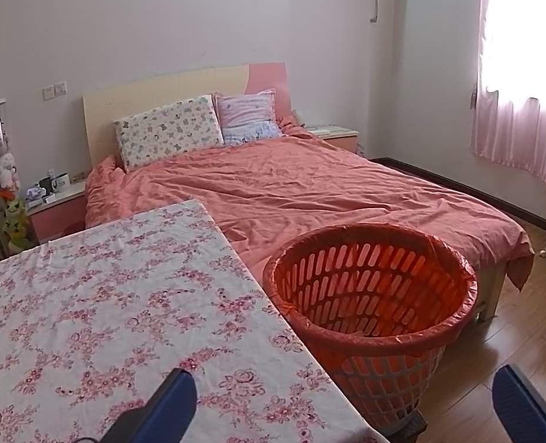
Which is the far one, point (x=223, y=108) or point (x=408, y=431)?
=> point (x=223, y=108)
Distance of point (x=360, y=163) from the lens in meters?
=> 1.85 m
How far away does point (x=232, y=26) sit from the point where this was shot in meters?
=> 2.41 m
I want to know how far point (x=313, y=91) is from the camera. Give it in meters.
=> 2.90 m
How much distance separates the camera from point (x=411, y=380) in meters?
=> 0.39 m
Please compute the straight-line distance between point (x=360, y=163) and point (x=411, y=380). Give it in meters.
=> 1.58 m
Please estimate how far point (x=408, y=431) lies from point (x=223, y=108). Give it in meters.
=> 2.30 m
